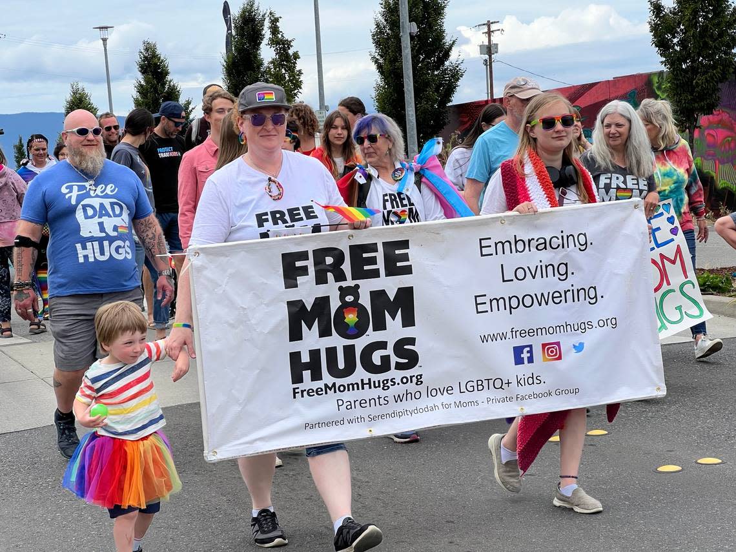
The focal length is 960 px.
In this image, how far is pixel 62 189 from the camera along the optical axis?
5590mm

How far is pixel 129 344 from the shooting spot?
158 inches

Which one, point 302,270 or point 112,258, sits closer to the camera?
point 302,270

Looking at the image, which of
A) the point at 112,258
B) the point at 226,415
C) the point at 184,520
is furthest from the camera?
the point at 112,258

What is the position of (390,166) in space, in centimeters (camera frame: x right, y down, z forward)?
(13, -66, 575)

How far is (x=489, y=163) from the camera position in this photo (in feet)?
20.4

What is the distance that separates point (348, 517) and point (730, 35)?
1638 cm

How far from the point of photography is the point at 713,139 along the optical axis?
19.2 metres

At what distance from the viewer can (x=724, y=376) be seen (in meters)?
7.04

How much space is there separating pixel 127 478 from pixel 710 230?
1559 cm

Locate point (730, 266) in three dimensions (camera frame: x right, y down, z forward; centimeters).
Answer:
(461, -12, 1217)

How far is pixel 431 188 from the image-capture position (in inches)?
226

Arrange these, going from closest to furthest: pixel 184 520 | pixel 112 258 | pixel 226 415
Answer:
pixel 226 415 < pixel 184 520 < pixel 112 258

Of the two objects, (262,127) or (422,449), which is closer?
(262,127)

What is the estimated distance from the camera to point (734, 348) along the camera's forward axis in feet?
26.0

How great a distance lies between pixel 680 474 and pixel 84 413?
304 centimetres

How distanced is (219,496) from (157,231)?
1.76 metres

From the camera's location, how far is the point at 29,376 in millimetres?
8570

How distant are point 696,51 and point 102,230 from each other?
1493cm

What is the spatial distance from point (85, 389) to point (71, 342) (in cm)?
177

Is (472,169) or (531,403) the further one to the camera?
(472,169)

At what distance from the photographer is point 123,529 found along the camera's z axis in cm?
394

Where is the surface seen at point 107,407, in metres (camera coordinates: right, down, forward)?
(-1.08, 0.54, 3.96)
